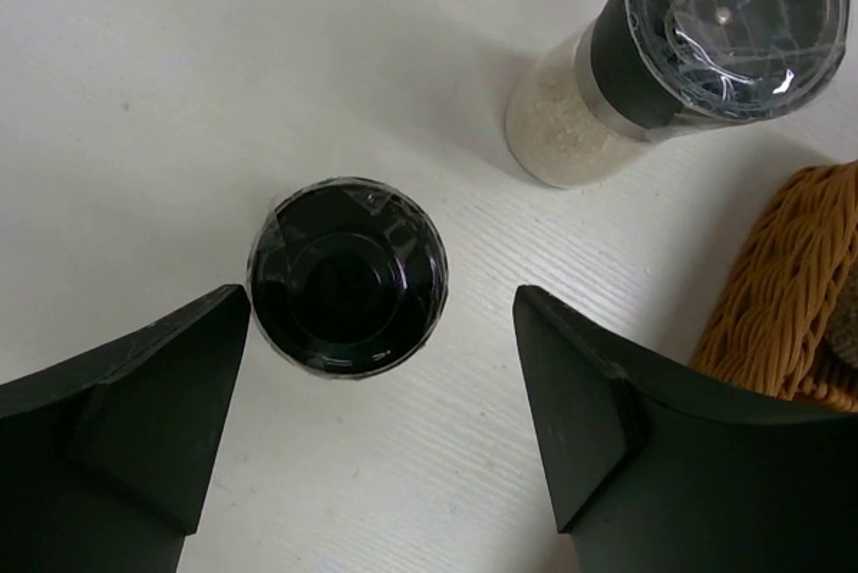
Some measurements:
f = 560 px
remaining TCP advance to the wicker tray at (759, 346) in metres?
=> 0.026m.
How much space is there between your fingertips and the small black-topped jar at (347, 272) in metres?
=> 0.028m.
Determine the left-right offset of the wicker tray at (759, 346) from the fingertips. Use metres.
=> 0.152m right.
